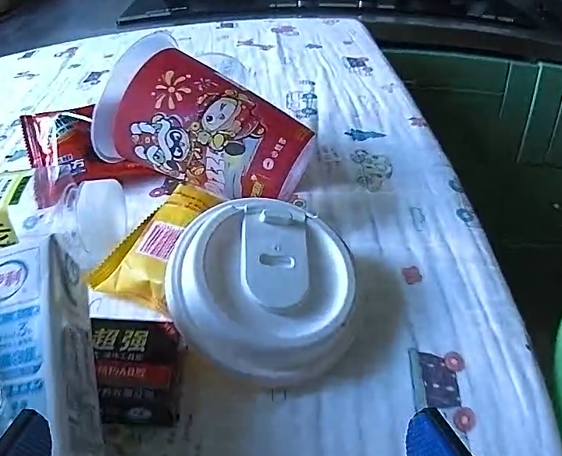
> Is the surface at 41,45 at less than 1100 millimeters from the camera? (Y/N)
Y
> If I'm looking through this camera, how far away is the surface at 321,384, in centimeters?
20 centimeters
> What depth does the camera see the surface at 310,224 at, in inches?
9 inches
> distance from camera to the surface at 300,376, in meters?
0.20 meters
